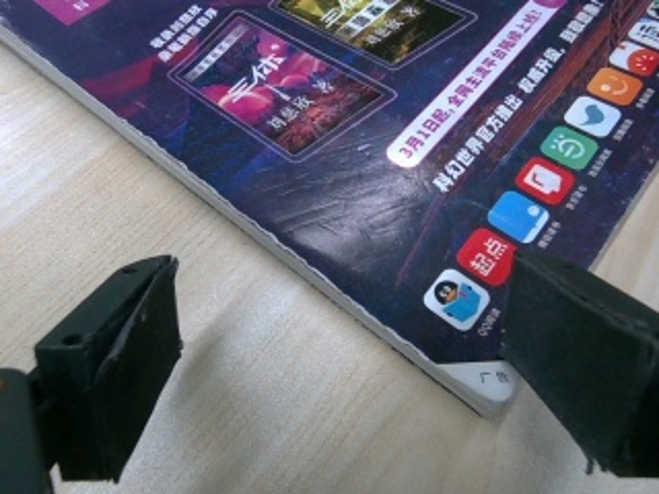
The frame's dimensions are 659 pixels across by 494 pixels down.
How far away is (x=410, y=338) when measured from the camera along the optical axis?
10.1 cm

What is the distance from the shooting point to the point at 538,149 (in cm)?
12.8

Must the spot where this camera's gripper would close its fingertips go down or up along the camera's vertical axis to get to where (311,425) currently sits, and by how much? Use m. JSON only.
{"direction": "down", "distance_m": 0.033}

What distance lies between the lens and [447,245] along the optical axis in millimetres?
113

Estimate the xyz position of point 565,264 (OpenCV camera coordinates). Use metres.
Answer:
(0.042, 0.003, 0.082)

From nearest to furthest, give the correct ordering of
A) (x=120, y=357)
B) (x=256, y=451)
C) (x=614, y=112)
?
(x=120, y=357)
(x=256, y=451)
(x=614, y=112)

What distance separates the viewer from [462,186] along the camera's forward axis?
122 mm

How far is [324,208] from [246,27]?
8.0 centimetres

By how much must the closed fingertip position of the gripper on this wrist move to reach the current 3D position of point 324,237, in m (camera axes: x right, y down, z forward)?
(-0.005, -0.010, 0.001)

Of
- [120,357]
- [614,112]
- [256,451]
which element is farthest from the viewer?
[614,112]

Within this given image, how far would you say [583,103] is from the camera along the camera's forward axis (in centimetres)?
13.6

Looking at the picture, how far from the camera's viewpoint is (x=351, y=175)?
12.4 centimetres

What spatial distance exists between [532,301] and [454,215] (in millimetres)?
41

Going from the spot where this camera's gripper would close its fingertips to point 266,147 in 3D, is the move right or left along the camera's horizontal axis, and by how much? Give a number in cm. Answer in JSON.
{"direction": "left", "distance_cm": 2.2}

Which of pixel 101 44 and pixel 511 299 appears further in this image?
pixel 101 44

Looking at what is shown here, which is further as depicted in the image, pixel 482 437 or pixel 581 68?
pixel 581 68

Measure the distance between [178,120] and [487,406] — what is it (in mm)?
114

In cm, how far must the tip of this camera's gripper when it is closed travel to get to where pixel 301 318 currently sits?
1.5

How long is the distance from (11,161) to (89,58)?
4.3 cm

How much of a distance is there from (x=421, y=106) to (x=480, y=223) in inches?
1.69

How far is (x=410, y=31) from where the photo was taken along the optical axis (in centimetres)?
15.2

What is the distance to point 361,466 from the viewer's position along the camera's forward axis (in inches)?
3.88

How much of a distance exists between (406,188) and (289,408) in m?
0.064

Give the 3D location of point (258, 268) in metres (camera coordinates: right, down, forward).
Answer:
(-0.019, 0.006, 0.120)

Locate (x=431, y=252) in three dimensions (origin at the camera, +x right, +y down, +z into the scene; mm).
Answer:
(25, 1, 113)

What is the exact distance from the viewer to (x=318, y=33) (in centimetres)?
15.2

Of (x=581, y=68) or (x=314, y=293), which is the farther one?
(x=581, y=68)
